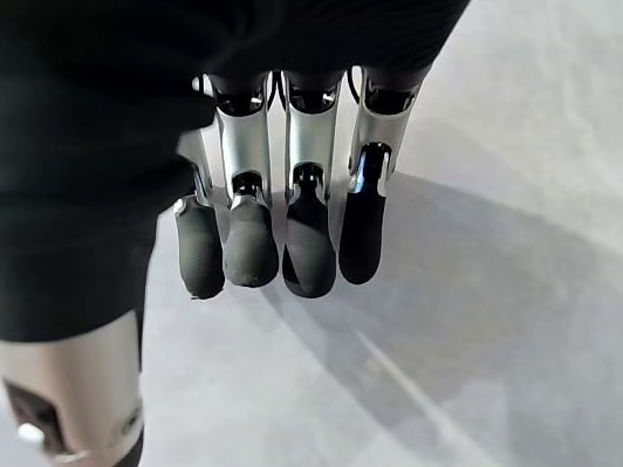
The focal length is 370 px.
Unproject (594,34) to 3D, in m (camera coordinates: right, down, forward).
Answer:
(0.130, -0.092, 0.190)

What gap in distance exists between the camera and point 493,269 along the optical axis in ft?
0.585

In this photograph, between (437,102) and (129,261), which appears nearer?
(129,261)

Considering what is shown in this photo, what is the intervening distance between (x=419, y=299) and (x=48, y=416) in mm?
150

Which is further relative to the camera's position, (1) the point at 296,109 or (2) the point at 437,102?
(2) the point at 437,102

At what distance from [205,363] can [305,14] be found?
0.476 ft

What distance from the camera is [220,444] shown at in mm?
162

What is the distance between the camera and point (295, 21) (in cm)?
7.2

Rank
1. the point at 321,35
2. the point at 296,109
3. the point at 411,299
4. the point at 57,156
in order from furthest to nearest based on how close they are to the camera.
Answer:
the point at 411,299, the point at 296,109, the point at 321,35, the point at 57,156

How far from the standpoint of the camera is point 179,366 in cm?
16.3

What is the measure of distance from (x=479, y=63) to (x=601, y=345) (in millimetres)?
140

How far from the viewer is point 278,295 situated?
16.9 centimetres

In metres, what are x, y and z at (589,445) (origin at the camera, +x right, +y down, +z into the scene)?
(0.126, 0.097, 0.176)

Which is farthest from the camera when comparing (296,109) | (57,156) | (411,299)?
(411,299)

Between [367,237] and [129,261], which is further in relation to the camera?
[367,237]

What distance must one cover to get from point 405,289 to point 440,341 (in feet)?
0.093

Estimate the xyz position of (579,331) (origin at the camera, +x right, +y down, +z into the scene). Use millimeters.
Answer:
(121, 45, 179)

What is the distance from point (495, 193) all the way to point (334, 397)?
0.119 meters

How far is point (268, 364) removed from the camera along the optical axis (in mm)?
167

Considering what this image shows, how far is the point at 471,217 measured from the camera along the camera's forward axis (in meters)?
0.179

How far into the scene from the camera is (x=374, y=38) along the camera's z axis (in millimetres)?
83

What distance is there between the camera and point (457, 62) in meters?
0.184

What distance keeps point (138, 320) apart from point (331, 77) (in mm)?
92
